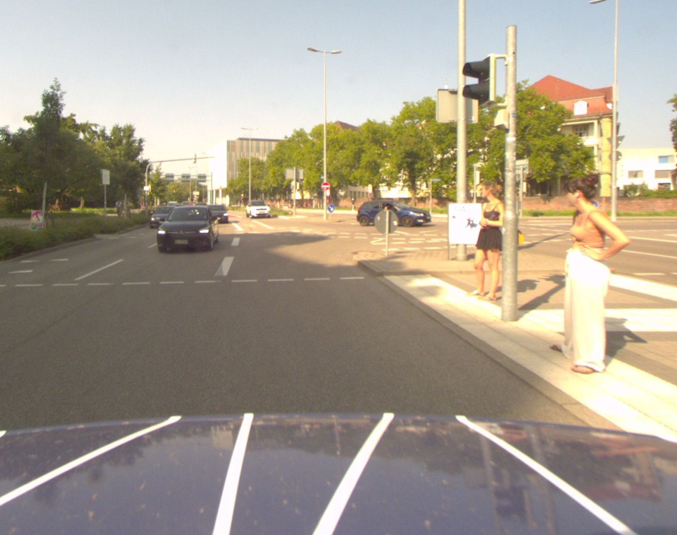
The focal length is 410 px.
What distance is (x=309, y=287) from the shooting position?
26.1 feet

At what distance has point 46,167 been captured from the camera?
12304 millimetres

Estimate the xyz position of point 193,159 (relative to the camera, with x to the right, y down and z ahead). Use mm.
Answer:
(-12933, -9470, 33929)

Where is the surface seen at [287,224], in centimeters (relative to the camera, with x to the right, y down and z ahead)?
(-368, -291, 2784)

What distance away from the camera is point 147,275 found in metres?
9.03

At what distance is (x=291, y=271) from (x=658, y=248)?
11221 mm

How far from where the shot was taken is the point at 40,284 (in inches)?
304

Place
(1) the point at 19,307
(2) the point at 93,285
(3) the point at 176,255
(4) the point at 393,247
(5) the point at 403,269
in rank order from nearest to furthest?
1. (1) the point at 19,307
2. (2) the point at 93,285
3. (5) the point at 403,269
4. (3) the point at 176,255
5. (4) the point at 393,247

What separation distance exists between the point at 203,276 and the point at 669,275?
9.53 meters

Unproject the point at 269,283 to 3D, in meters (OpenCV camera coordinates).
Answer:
(-1.46, 0.32, 8.39)

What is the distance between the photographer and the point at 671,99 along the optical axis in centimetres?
6901

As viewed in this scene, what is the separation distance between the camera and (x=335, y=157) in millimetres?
77949

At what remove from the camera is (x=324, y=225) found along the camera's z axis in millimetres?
25418

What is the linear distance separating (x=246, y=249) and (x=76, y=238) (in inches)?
284

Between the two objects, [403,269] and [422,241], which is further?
[422,241]

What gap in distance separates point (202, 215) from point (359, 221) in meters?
11.8

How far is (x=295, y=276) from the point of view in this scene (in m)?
9.05

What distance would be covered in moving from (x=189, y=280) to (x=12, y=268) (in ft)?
17.9

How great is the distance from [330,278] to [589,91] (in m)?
81.5

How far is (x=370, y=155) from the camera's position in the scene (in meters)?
72.0

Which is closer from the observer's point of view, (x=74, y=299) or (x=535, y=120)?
(x=74, y=299)

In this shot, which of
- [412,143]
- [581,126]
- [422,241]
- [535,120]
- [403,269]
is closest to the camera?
[403,269]

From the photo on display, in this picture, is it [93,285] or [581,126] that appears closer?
[93,285]
